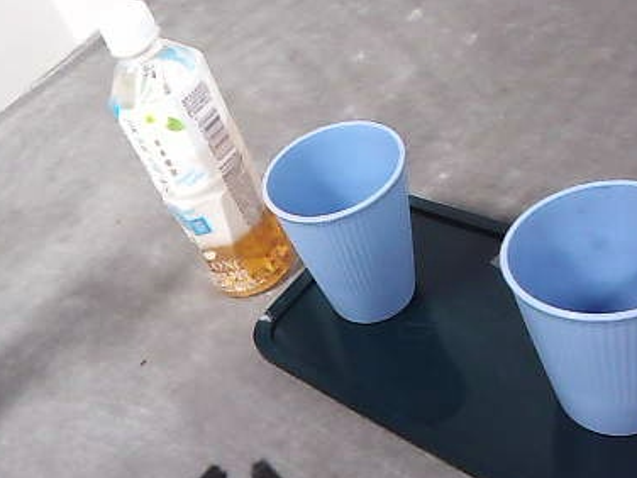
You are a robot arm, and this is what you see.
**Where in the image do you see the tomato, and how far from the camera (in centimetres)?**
I don't see any tomato in this image.

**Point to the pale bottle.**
(x=188, y=158)

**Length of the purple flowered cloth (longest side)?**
This image doesn't seem to have a purple flowered cloth in it.

